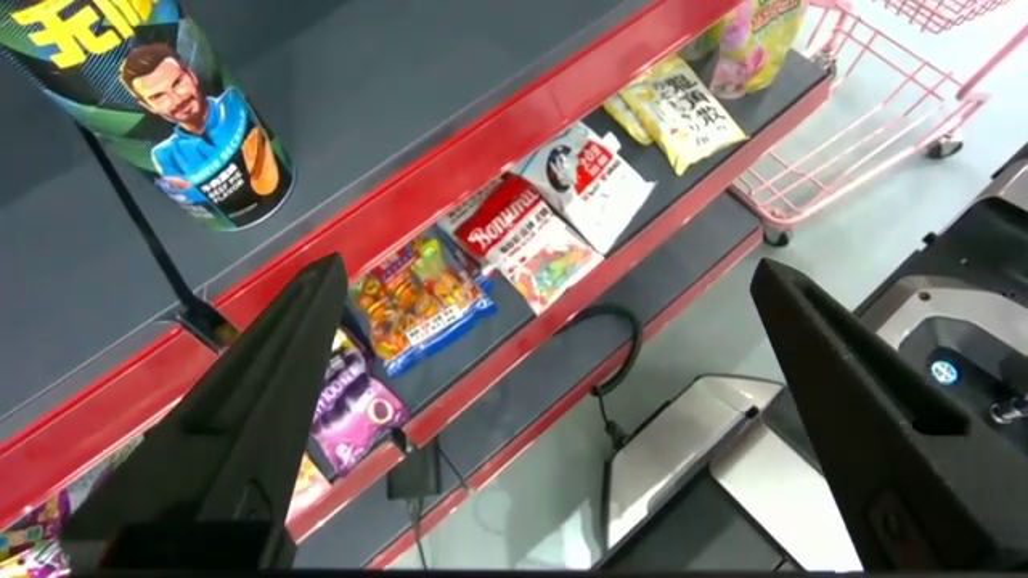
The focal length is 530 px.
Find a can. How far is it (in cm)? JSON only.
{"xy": [116, 55], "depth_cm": 20.1}
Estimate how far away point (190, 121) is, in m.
0.234
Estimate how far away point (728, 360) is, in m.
1.185
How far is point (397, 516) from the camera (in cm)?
97.3
